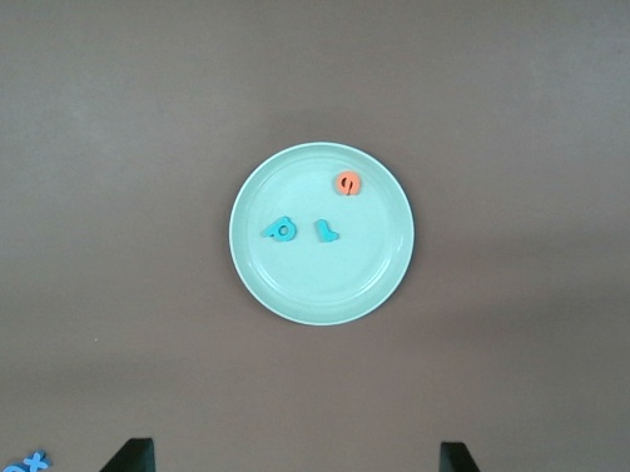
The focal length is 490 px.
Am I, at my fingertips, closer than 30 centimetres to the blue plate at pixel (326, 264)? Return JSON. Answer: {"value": false}
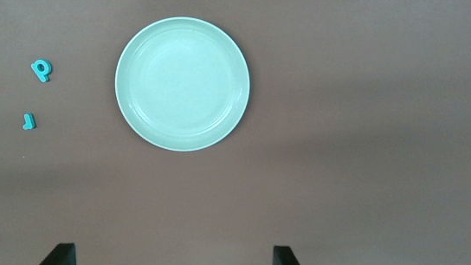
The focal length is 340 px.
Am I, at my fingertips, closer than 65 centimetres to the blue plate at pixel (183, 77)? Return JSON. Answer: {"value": true}
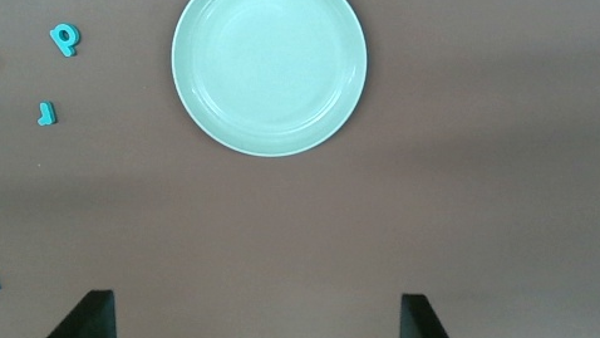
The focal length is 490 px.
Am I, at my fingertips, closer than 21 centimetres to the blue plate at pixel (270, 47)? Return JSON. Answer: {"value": false}
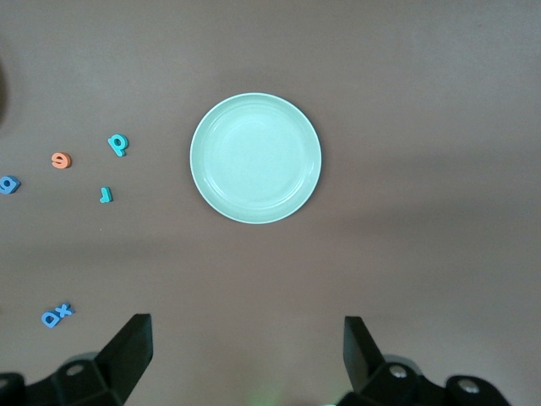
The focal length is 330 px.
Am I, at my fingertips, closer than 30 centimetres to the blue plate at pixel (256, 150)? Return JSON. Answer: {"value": false}
